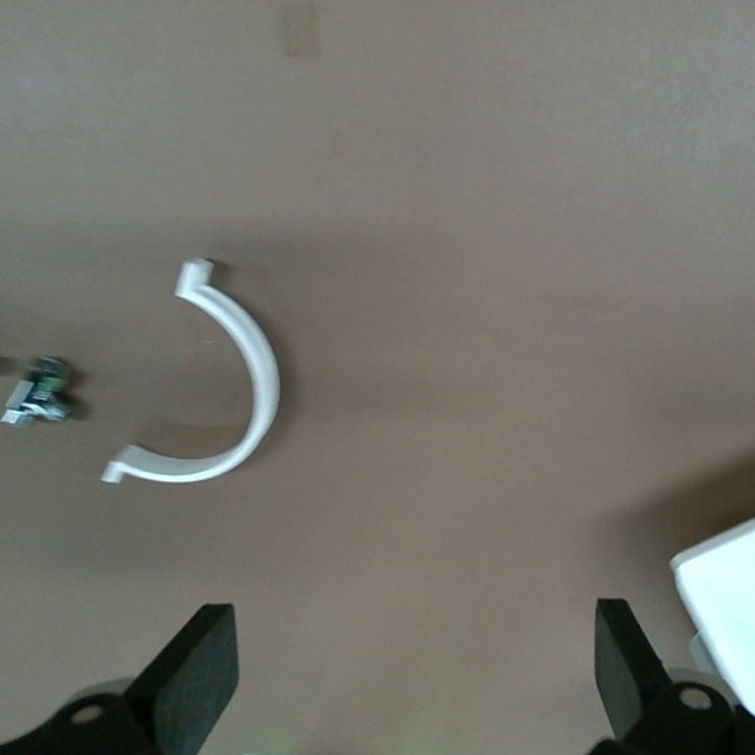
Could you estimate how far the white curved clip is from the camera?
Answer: Approximately 47.1 cm
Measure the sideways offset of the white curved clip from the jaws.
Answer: Left: 24.0 cm
